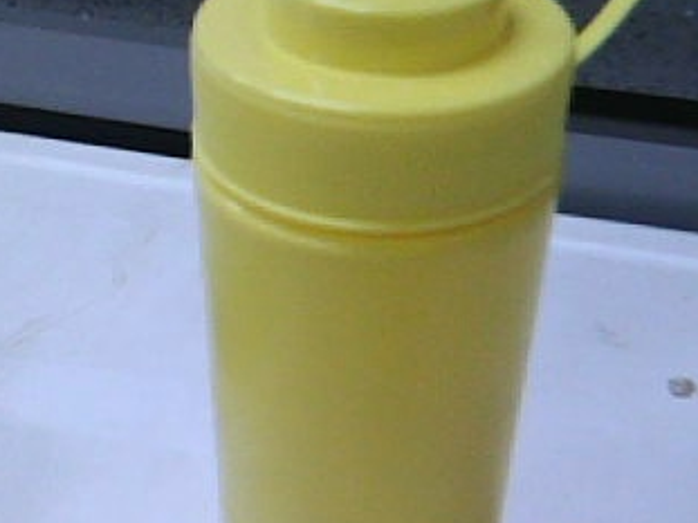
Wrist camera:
Seen from the camera, pixel column 155, row 521 lies at a depth of twelve inches.
Pixel column 1, row 411 is more remote from the camera than pixel column 301, row 340 by six inches.
The Euclidean distance from pixel column 189, row 389 to pixel column 68, row 111 measures seven inches.
Between pixel column 68, row 111 and pixel column 281, row 432, the one closer to the camera is pixel column 281, row 432.
The z-distance from the camera to pixel column 189, row 389 is fourteen inches.
The photo places pixel column 281, row 465 at a depth of eight inches.
The vector from pixel column 281, row 465 to pixel column 1, row 411 has a length of seven inches.
